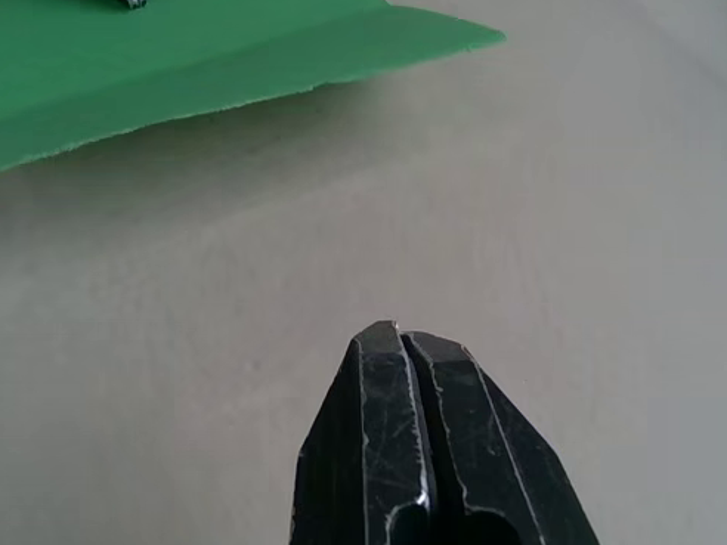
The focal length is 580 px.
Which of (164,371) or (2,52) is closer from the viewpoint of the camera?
(164,371)

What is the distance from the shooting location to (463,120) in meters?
0.198

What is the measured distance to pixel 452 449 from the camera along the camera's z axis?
0.063 metres

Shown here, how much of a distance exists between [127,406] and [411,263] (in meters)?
0.085

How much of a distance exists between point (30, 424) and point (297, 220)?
0.088m

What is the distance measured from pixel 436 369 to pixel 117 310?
0.112 metres

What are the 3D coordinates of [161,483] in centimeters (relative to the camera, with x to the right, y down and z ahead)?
(-4.6, 4.9, 13.2)

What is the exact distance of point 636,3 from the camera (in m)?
0.246

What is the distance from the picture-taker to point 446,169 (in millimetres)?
186

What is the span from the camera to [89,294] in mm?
158

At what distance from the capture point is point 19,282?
159 mm

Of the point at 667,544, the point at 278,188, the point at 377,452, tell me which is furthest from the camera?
the point at 278,188

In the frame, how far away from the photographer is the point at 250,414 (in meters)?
0.144

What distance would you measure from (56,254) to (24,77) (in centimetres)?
7.8

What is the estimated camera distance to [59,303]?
0.156 meters

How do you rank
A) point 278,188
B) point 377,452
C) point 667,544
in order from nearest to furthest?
point 377,452
point 667,544
point 278,188

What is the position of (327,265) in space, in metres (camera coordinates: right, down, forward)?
(-0.010, -0.002, 0.167)

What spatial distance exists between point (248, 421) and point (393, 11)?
0.160 metres

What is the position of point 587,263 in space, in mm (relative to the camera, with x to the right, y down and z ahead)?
(66, -3, 171)

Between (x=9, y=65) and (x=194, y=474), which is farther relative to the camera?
(x=9, y=65)

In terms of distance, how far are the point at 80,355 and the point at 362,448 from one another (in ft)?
0.373

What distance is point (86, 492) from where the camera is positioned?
0.130 metres

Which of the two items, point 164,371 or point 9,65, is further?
point 9,65
